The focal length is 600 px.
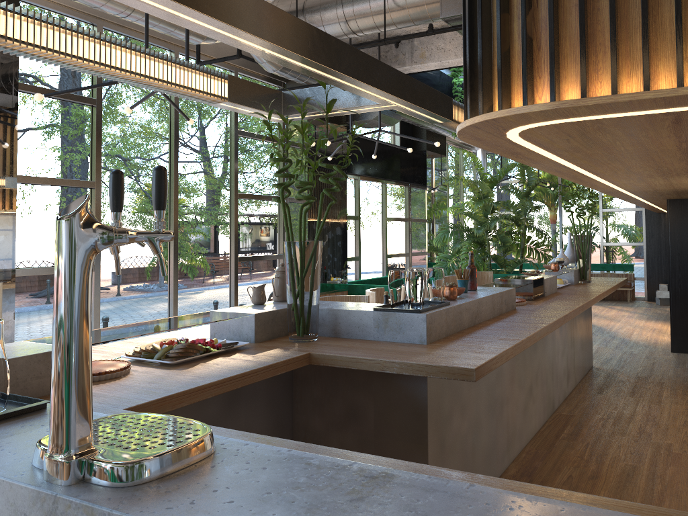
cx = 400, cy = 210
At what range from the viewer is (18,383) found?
2006 mm

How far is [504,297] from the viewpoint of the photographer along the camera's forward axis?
13.5ft

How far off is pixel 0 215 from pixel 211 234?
2.73m

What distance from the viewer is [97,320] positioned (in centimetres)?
582

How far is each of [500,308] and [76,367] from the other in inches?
130

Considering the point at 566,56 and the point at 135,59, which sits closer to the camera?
the point at 566,56

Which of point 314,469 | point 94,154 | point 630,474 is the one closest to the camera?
point 314,469

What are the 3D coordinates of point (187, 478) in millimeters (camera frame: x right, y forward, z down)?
(-352, 984, 441)

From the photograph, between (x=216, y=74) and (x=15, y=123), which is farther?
(x=15, y=123)

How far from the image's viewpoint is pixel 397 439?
9.91ft

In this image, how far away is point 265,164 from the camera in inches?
323

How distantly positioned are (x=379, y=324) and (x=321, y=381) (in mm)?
493

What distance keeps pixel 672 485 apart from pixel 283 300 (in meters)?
2.70

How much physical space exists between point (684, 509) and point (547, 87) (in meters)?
2.73

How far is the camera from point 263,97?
342 centimetres

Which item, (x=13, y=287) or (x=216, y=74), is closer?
(x=216, y=74)

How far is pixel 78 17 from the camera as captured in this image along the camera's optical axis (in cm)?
573

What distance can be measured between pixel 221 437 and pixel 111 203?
0.51 m

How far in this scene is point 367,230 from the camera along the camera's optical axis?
34.9 ft

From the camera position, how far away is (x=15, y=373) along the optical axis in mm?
1999

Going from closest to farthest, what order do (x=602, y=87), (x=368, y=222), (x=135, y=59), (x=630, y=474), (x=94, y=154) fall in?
(x=602, y=87)
(x=135, y=59)
(x=630, y=474)
(x=94, y=154)
(x=368, y=222)

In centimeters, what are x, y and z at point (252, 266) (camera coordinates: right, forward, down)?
(-197, 790, 74)

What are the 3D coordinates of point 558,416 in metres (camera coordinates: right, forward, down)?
(1.37, 5.17, 1.79)
